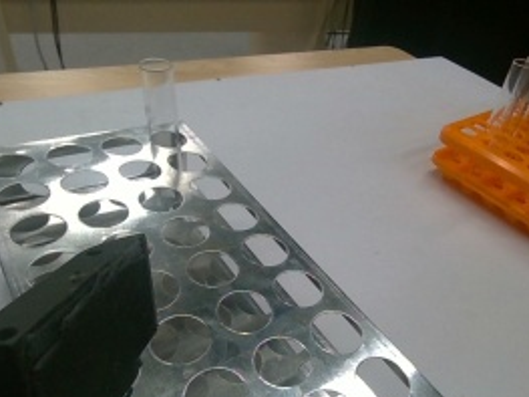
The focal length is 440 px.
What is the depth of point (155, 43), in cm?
205.9
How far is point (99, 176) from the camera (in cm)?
19.0
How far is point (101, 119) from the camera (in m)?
0.359
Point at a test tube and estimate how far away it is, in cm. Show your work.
Position in the image: (157, 67)
Opposite edges: (155, 60), (167, 156)
Size in pixels = √((167 - 155)² + (156 - 60)²) = 97 px
Actual size ≈ 4.4 cm
Depth = focal length × actual size / size in pixels = 440 × 4.4 / 97 = 20.0 cm
